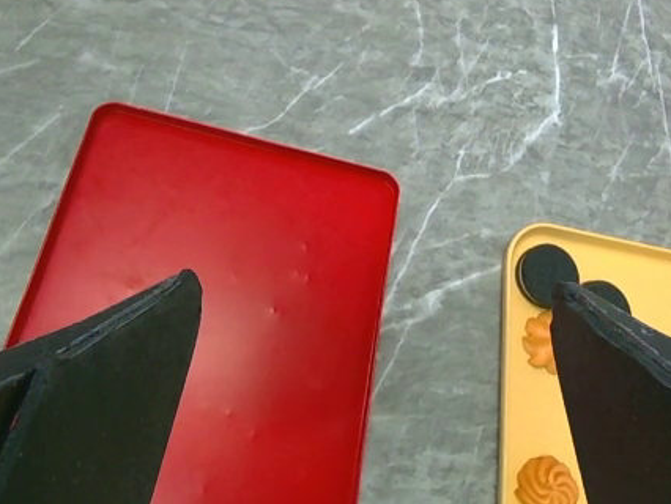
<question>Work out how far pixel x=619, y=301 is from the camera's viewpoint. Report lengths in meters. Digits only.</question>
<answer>0.425</answer>
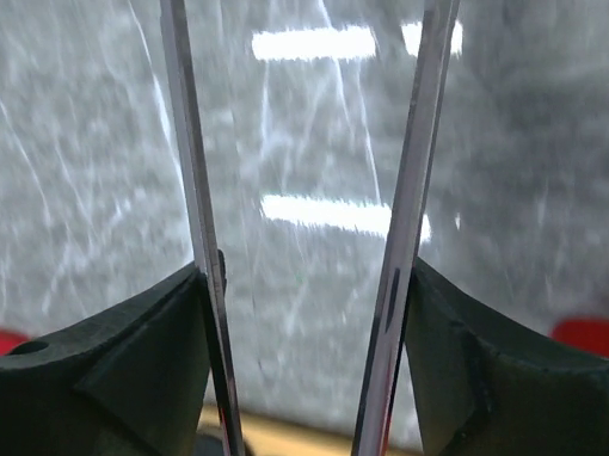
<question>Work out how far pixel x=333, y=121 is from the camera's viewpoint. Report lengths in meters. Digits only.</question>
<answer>0.196</answer>
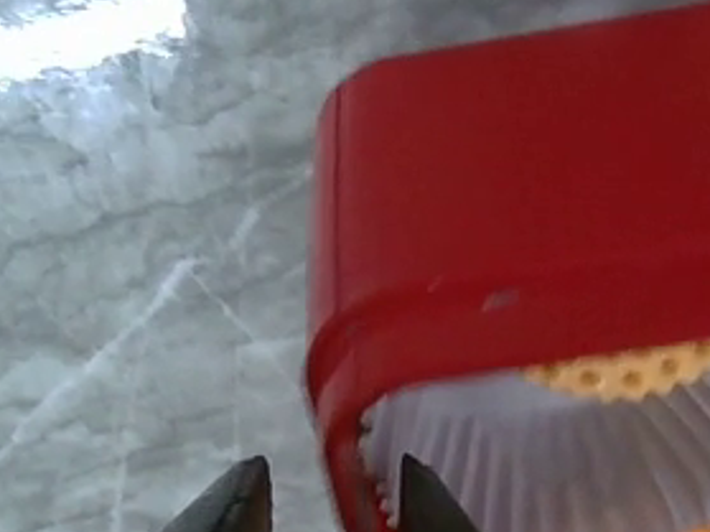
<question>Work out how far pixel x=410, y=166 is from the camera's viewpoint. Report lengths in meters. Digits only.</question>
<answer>0.131</answer>
